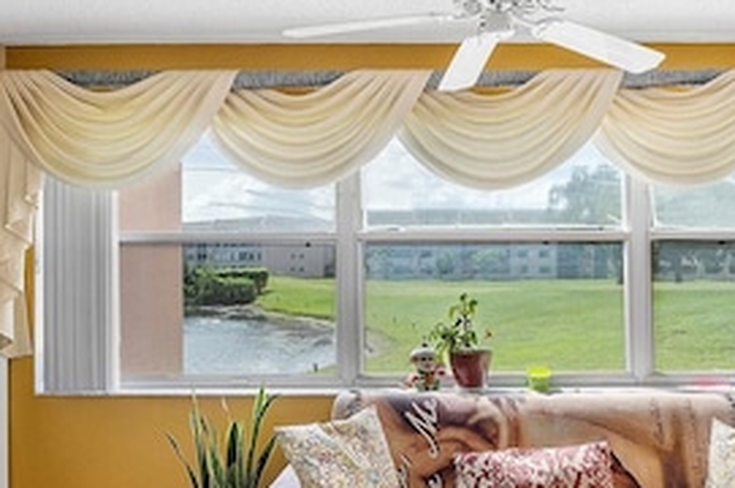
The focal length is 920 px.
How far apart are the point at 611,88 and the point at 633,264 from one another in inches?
32.8

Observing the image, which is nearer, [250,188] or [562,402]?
[562,402]

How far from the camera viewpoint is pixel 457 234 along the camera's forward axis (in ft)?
14.2

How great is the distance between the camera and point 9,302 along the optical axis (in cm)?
427

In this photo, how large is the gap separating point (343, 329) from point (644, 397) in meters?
1.42

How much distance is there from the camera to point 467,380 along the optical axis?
4013mm

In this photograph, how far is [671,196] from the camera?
421 cm

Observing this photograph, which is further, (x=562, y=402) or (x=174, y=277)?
(x=174, y=277)

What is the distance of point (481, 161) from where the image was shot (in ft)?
13.3

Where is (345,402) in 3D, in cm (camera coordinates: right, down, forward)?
(-8, 68, 394)

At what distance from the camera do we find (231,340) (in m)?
4.46

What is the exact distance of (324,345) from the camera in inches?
173

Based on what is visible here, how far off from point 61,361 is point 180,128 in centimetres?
121

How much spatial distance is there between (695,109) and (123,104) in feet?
8.25

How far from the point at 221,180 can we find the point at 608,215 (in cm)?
184

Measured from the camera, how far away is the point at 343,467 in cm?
353

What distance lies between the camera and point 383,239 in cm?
435

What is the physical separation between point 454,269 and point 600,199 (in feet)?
2.53

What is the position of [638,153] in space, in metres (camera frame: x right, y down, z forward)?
(1.20, -0.40, 3.96)

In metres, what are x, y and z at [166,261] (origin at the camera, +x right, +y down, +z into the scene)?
(-0.92, 0.09, 4.52)

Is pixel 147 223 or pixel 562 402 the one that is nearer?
pixel 562 402
